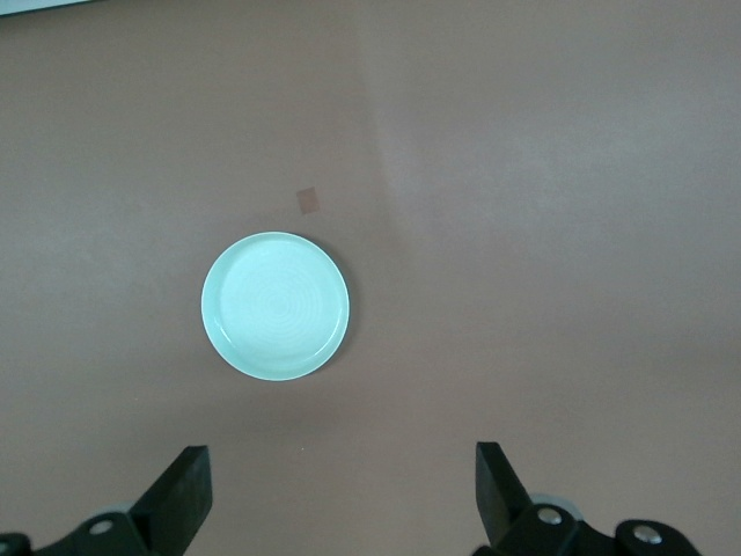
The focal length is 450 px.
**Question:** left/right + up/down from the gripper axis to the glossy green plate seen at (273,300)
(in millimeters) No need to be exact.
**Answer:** 117 to the left / 5 up

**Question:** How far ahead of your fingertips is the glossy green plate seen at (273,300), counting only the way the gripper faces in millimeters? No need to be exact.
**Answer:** 405

